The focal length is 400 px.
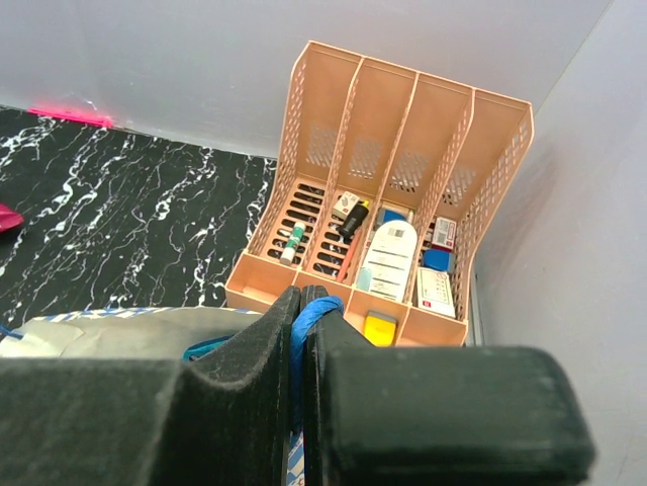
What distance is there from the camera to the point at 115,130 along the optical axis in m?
0.790

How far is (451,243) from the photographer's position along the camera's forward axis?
69.8cm

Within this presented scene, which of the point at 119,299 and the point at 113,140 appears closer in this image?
the point at 119,299

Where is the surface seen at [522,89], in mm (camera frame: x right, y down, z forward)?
(327, -259, 651)

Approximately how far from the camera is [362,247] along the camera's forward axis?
0.636 m

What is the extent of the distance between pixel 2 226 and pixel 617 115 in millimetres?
858

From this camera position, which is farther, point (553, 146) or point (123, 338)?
point (553, 146)

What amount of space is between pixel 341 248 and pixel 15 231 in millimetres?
523

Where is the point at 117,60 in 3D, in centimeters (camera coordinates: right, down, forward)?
(-37.0, -33.4, 70.5)

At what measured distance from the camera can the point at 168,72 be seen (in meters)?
0.709

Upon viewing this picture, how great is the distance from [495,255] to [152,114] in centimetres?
69.9

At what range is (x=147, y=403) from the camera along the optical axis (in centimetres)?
3.4

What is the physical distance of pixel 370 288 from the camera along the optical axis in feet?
1.986

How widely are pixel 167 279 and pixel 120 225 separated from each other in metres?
0.139

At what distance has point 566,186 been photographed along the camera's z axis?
20.76 inches

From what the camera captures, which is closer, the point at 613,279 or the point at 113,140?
the point at 613,279

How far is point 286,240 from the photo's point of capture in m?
0.677

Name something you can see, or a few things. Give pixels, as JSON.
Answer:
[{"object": "peach-orange slotted organizer", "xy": [384, 203]}]
